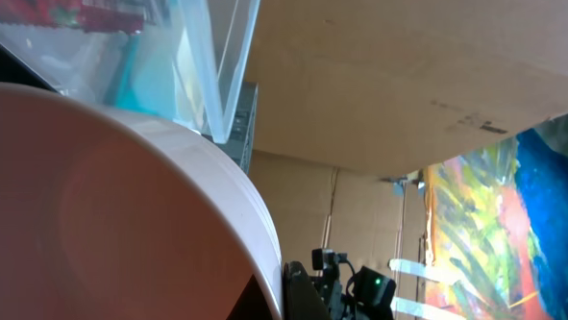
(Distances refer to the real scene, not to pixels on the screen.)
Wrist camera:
need distance pixel (x=282, y=110) to pixel (x=251, y=49)
Tell me briefly.
=> Going straight from pixel (x=282, y=110) to pixel (x=251, y=49) covers 255 mm.
need distance pixel (x=69, y=225) to pixel (x=94, y=159)
Tell me briefly.
=> Going straight from pixel (x=69, y=225) to pixel (x=94, y=159) covers 35 mm.
need distance pixel (x=491, y=210) to pixel (x=39, y=233)
Tell me briefly.
=> Going straight from pixel (x=491, y=210) to pixel (x=39, y=233) covers 1635 mm.
